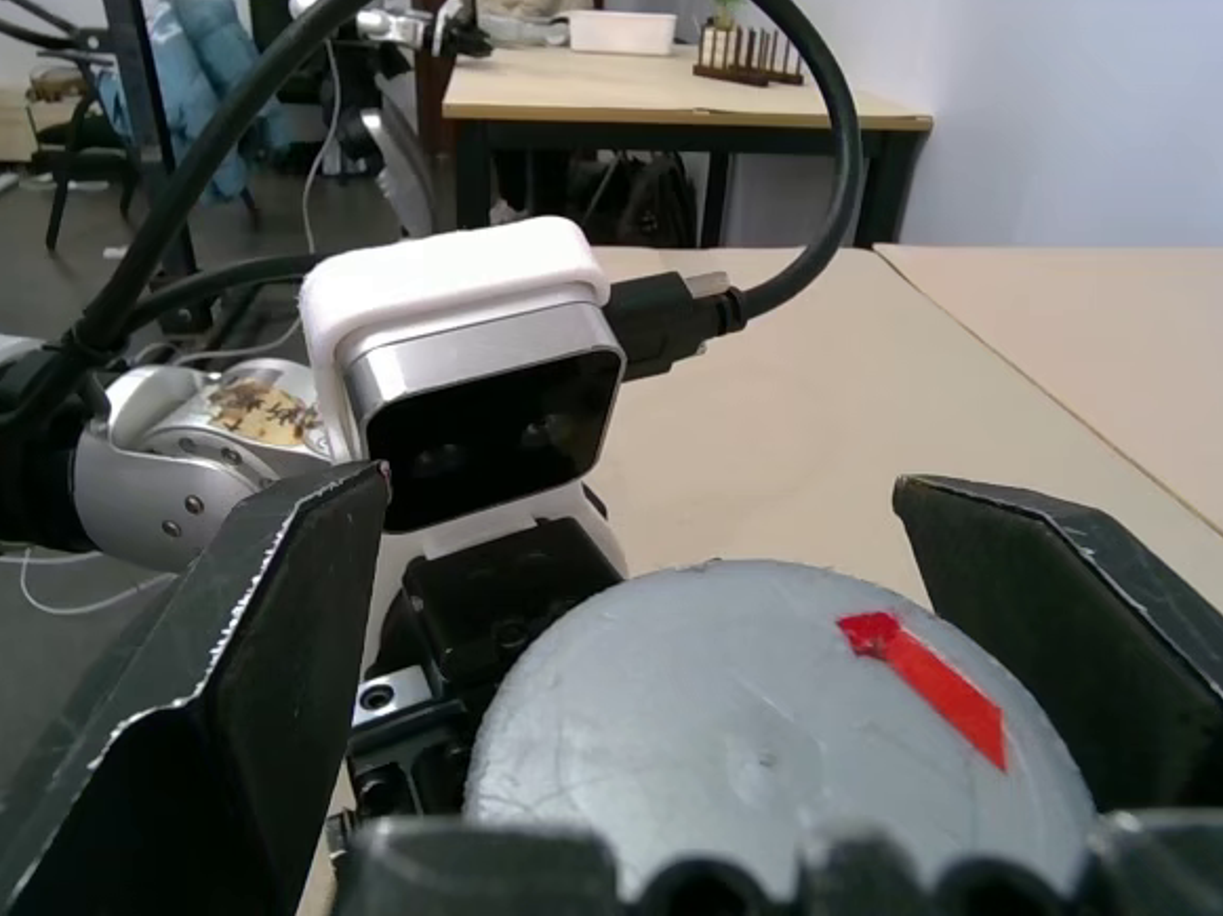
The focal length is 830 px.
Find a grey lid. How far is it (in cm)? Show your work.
Pixel: (760, 746)
Edges: (478, 737), (1057, 737)
Size in pixels = 1057 - 478 = 579 px
Actual size ~ 4.6 cm
Distance = focal length * actual size / size in pixels = 830 * 4.6 / 579 = 6.6 cm
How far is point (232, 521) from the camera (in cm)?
7.5
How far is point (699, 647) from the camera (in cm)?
6.8
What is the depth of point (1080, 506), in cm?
7.8
